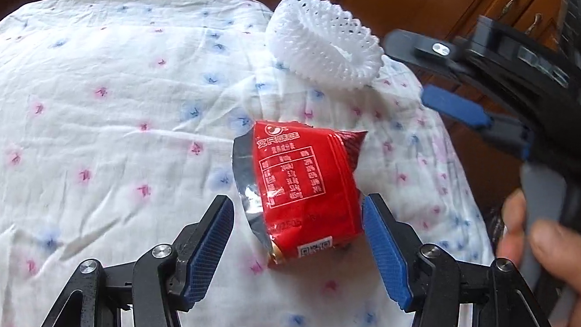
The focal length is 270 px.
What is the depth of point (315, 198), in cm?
11.0
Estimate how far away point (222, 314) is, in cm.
10.2
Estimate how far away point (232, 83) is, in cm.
17.7
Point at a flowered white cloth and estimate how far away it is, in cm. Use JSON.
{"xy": [89, 128], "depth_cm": 12.6}
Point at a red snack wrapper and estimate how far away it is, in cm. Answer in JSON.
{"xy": [303, 189], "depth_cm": 11.1}
